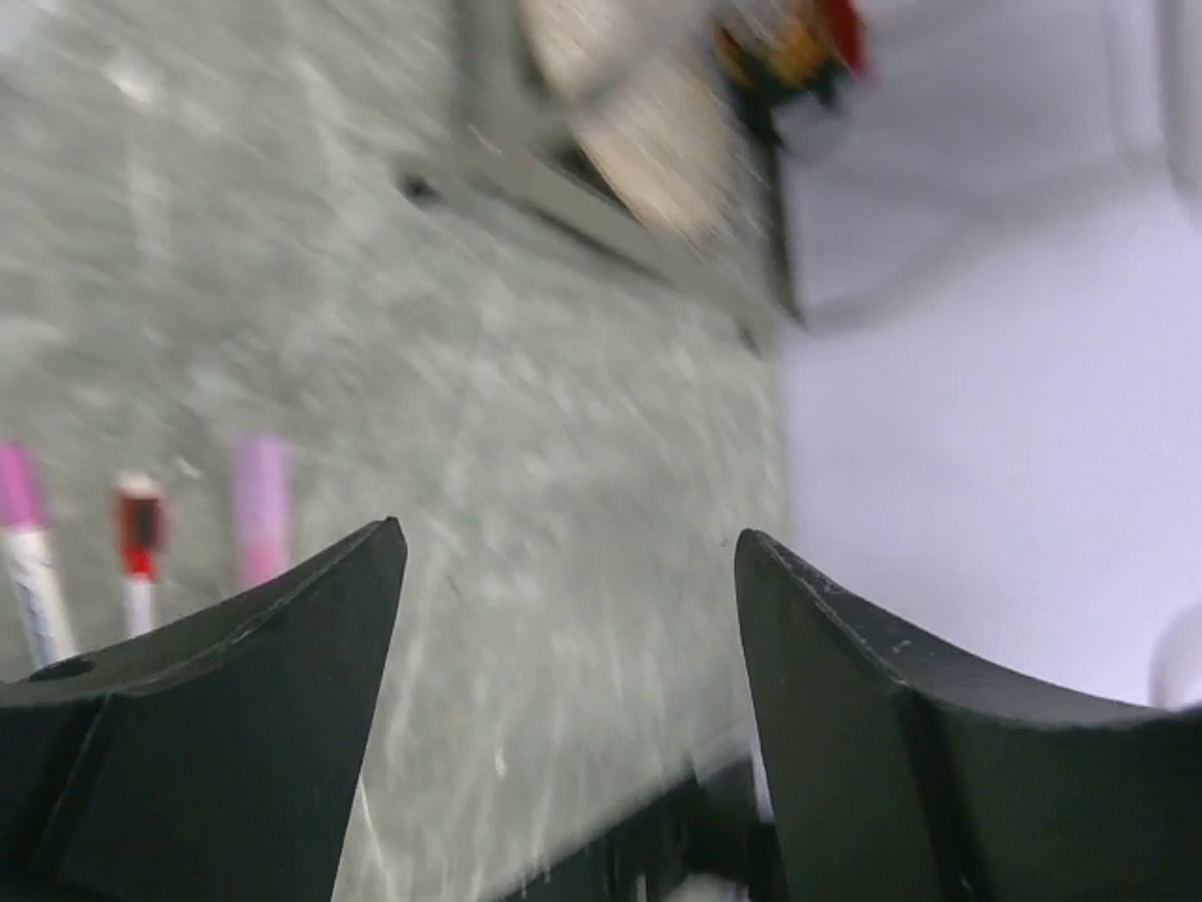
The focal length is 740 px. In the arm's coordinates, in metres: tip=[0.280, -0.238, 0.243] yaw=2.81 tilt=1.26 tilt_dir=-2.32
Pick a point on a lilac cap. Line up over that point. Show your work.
Lilac cap: pixel (260, 455)
Spot straight below the gripper: (134, 556)
Gap right in the picture ≈ 0.041 m
Gap up in the picture ≈ 0.045 m
Picture right, in the arm's axes = (cos(yaw), sin(yaw)) = (cos(2.81), sin(2.81)) = (-0.946, 0.326)
Picture up, in the arm's axes = (-sin(yaw), cos(yaw)) = (-0.326, -0.946)
Move = gap right × picture right + gap up × picture up = 0.041 × (-0.946, 0.326) + 0.045 × (-0.326, -0.946) = (-0.053, -0.029) m
Goal = tip + move = (0.280, -0.238) + (-0.053, -0.029) = (0.227, -0.267) m
Length of the move = √((-0.053)² + (-0.029)²) = 0.060 m
Lined up to begin with (within 0.02 m)? 0.060 ≥ 0.02, so no
